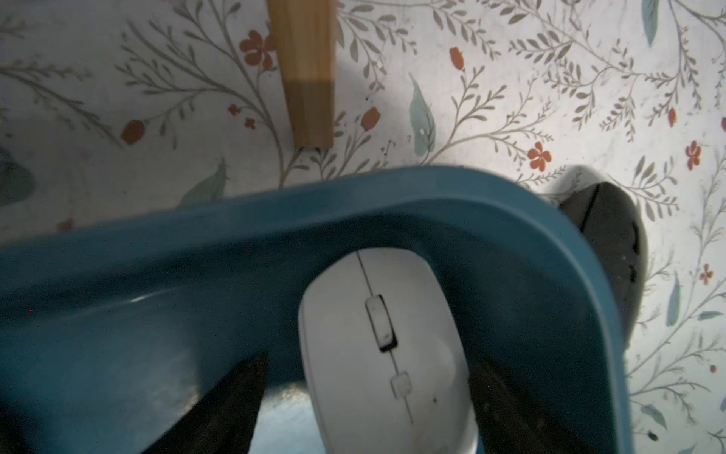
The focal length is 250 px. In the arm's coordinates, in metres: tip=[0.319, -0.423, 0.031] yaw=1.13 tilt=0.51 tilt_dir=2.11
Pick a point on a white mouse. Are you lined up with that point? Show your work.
White mouse: pixel (384, 361)
Going straight down, the gripper lands at: (362, 370)
Offset right in the picture ≈ 0.004 m
Offset up in the picture ≈ 0.010 m
Picture right, in the arm's axes = (cos(yaw), sin(yaw)) = (cos(1.13), sin(1.13)) = (0.427, 0.904)
Picture up, in the arm's axes = (-sin(yaw), cos(yaw)) = (-0.904, 0.427)
Move = offset right × picture right + offset up × picture up = 0.004 × (0.427, 0.904) + 0.010 × (-0.904, 0.427) = (-0.007, 0.008) m
Goal = tip + move = (0.319, -0.423) + (-0.007, 0.008) = (0.312, -0.415) m
Length of the move = √((-0.007)² + 0.008²) = 0.011 m
Lined up (within 0.02 m)? 0.011 < 0.02, so yes
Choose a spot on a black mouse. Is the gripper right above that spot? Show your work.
Black mouse: pixel (601, 209)
Going straight down, the gripper lands at: (362, 370)
Offset right in the picture ≈ 0.116 m
Offset up in the picture ≈ 0.056 m
Picture right, in the arm's axes = (cos(yaw), sin(yaw)) = (cos(1.13), sin(1.13)) = (0.427, 0.904)
Picture up, in the arm's axes = (-sin(yaw), cos(yaw)) = (-0.904, 0.427)
Move = offset right × picture right + offset up × picture up = 0.116 × (0.427, 0.904) + 0.056 × (-0.904, 0.427) = (-0.001, 0.129) m
Goal = tip + move = (0.319, -0.423) + (-0.001, 0.129) = (0.318, -0.294) m
Length of the move = √((-0.001)² + 0.129²) = 0.129 m
Lined up (within 0.02 m)? 0.129 ≥ 0.02, so no
